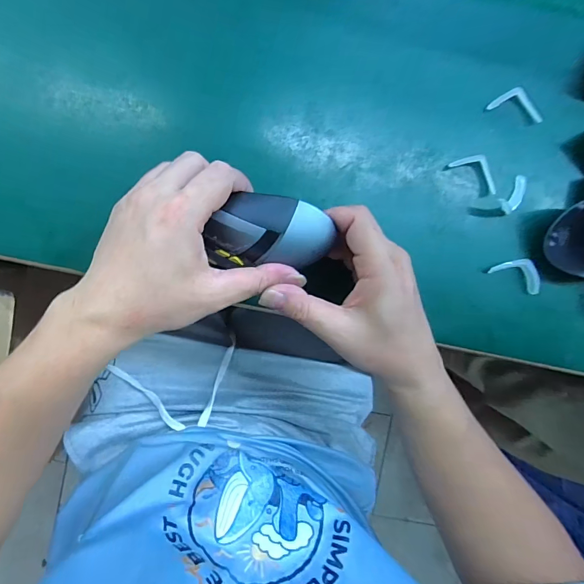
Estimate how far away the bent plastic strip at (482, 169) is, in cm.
32.4
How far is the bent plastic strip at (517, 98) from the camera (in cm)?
32.2
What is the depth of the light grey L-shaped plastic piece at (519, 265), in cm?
32.8
